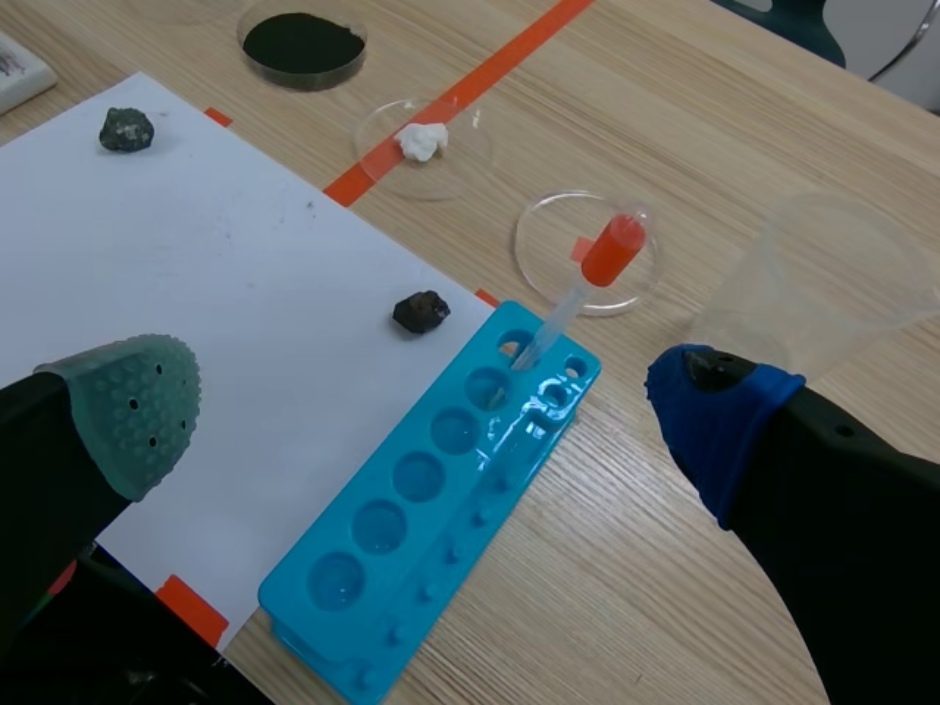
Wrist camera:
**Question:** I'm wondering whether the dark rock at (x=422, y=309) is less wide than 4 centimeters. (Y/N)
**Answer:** Y

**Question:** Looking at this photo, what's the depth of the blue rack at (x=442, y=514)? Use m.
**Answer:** About 0.203 meters

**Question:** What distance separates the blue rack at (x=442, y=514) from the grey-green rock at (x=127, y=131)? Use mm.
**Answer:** About 299 millimeters

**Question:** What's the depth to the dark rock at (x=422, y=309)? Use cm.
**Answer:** About 30.1 centimeters

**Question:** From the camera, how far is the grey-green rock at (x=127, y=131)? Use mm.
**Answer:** About 333 millimeters

